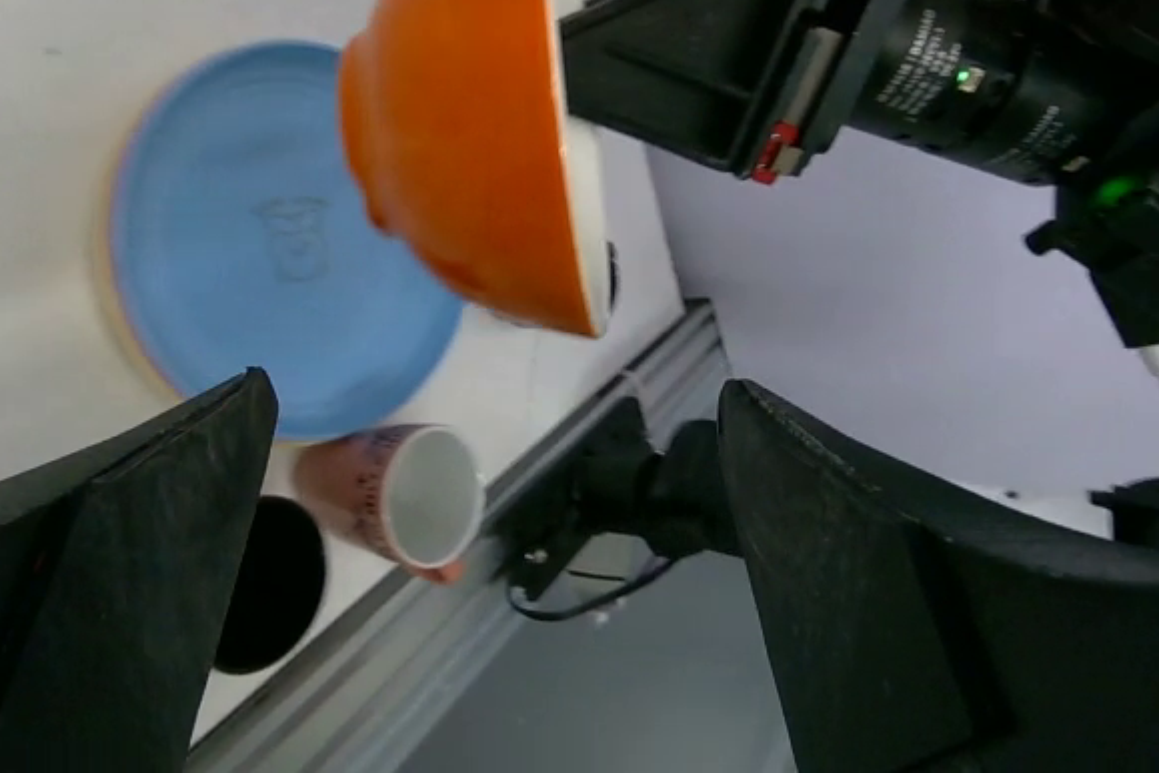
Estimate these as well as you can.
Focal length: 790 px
Q: If the pink mug slid sideways at a constant speed, which way, left or right, would get it out of the photo sooner?
A. left B. right
A: A
Q: Suppose a sheet of paper hides the photo's left half. Would most of the pink mug be hidden?
A. yes B. no
A: A
